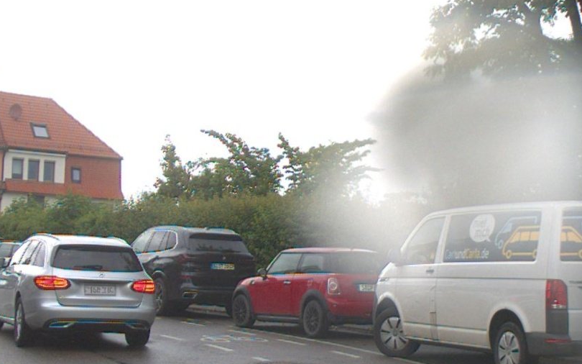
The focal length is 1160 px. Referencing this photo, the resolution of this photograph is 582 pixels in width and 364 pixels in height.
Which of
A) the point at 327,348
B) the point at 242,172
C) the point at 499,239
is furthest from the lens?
the point at 242,172

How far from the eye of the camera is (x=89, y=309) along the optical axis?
48.5 feet

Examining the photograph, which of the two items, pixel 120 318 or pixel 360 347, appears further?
pixel 360 347

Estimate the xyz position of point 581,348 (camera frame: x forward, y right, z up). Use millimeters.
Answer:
(12236, 3111, -1699)

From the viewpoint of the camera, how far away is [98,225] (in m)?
38.9

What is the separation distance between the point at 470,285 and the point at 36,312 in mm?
5535

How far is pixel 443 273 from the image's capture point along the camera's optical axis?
47.5 feet

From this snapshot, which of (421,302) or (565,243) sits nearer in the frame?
(565,243)

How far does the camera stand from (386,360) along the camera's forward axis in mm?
15781

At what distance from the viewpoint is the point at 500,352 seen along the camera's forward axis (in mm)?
13170

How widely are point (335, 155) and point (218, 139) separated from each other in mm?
8056

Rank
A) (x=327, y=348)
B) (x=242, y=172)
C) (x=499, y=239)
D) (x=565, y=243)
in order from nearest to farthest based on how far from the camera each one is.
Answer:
(x=565, y=243) < (x=499, y=239) < (x=327, y=348) < (x=242, y=172)

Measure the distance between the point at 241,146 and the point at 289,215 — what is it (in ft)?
25.3

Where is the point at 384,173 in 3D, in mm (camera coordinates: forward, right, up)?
(35573, 2861, 243)

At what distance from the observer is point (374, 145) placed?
3699 centimetres

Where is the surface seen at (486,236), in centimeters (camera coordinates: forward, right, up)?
(1377, 233, -62)

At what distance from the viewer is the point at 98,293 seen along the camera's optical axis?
1488 cm

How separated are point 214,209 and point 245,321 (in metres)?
10.7

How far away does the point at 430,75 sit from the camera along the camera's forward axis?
25.8m

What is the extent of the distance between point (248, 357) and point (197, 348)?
4.17 ft

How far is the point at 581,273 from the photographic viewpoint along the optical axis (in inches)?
488

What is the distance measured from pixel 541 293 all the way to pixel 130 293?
5375 millimetres

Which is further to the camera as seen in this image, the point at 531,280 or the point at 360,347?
the point at 360,347
